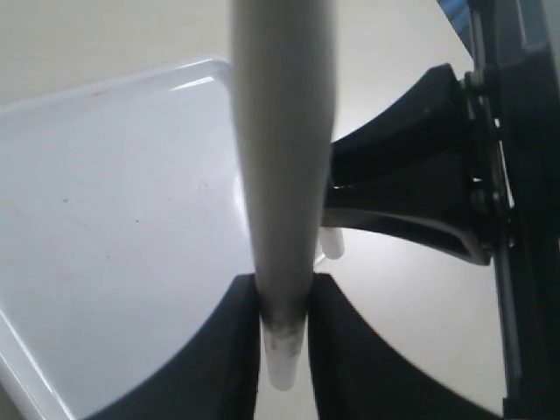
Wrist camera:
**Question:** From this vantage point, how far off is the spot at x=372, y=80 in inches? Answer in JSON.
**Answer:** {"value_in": 21}

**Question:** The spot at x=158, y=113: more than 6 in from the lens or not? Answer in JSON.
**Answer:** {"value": true}

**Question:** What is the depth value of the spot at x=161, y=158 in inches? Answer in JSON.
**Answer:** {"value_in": 12}

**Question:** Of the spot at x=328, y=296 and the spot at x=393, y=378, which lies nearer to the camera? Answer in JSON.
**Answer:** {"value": "spot at x=393, y=378"}

